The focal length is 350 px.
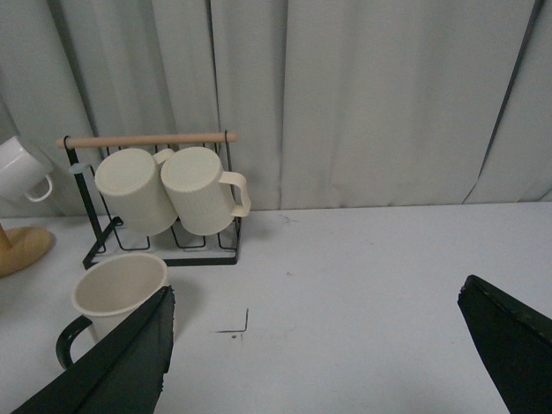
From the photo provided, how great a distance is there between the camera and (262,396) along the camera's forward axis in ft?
1.117

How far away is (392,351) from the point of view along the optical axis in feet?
1.253

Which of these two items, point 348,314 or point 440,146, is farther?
point 440,146

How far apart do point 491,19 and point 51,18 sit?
575mm

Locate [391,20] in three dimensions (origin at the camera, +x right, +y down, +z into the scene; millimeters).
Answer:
(151, -246, 461)

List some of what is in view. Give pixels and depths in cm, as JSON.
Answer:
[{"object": "cup", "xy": [119, 289], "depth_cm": 39.7}]

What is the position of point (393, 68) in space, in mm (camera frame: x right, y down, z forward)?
(166, -196, 494)

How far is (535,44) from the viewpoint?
46.8 cm

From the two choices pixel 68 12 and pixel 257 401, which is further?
pixel 68 12

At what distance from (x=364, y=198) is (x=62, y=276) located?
1.635ft

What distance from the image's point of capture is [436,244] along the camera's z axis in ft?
1.792

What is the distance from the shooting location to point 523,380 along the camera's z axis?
77mm

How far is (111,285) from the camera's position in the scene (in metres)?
0.389

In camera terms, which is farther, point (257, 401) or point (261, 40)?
point (261, 40)

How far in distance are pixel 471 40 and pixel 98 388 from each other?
565 mm

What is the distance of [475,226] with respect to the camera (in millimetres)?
584

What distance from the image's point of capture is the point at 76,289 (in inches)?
13.56

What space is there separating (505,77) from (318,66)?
0.872 feet
